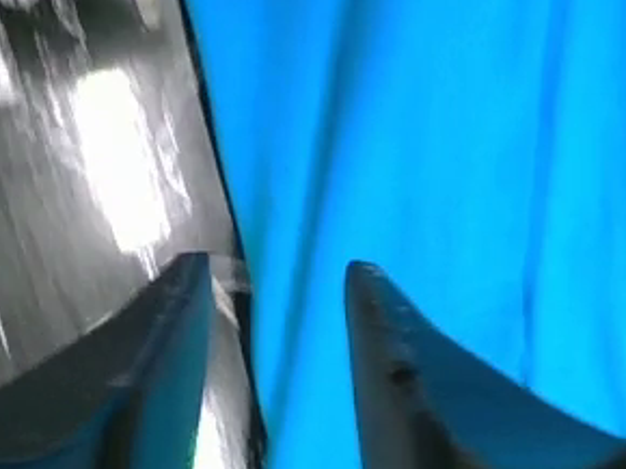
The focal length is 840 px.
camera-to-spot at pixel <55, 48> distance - 19.0 centimetres.
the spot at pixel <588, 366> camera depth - 31.8 centimetres.
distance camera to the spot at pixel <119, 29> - 19.4 centimetres.
